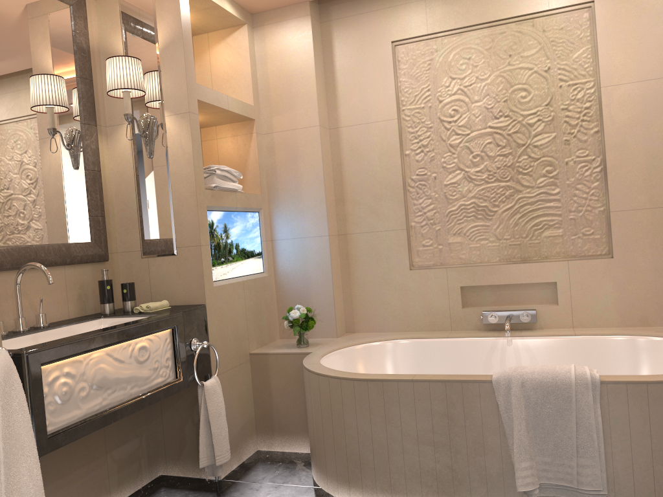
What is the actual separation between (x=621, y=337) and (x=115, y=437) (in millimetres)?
2454

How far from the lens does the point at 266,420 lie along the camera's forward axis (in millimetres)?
3102

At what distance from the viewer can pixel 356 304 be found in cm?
346

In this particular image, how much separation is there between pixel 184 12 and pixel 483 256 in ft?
6.58

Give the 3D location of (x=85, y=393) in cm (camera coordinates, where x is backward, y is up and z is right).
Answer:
(-198, -50, -85)

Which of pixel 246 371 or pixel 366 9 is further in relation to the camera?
pixel 366 9

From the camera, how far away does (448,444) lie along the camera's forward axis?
223cm

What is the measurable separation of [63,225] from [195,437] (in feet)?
3.88

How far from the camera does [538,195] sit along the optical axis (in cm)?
310

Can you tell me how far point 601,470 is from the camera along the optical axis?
2003mm

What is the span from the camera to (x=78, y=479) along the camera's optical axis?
2397 mm

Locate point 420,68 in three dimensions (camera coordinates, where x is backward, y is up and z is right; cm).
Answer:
(-328, 103, 51)

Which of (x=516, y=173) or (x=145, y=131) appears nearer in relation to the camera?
(x=145, y=131)

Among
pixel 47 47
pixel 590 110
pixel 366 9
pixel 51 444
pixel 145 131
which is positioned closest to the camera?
pixel 51 444

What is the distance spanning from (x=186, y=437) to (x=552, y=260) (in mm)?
2105

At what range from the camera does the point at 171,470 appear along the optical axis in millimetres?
2873

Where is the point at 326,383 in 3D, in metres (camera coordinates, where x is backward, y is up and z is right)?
(-2.47, -0.58, -0.02)

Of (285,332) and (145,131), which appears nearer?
(145,131)

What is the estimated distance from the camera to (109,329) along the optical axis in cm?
210

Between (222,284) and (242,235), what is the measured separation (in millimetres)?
374

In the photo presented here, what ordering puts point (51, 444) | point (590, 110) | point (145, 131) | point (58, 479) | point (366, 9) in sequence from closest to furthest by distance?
point (51, 444) → point (58, 479) → point (145, 131) → point (590, 110) → point (366, 9)

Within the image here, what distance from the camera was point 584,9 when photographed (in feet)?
9.77

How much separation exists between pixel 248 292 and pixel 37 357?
1465 mm
